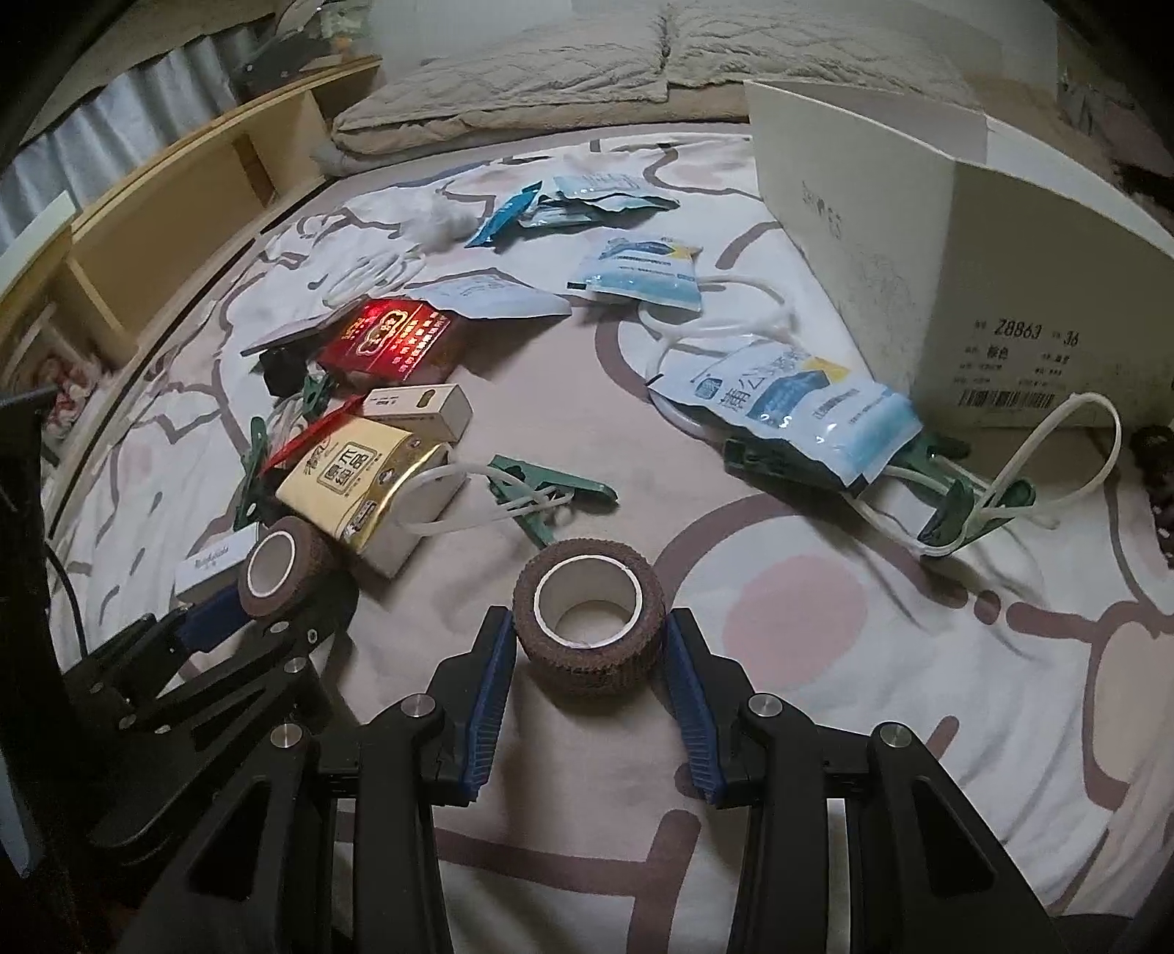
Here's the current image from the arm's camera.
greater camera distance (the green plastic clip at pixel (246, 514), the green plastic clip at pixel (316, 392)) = green plastic clip at pixel (316, 392)
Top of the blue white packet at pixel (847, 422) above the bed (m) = 0.025
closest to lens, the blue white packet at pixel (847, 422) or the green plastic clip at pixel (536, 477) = blue white packet
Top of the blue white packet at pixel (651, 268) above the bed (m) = 0.022
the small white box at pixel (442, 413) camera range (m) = 0.179
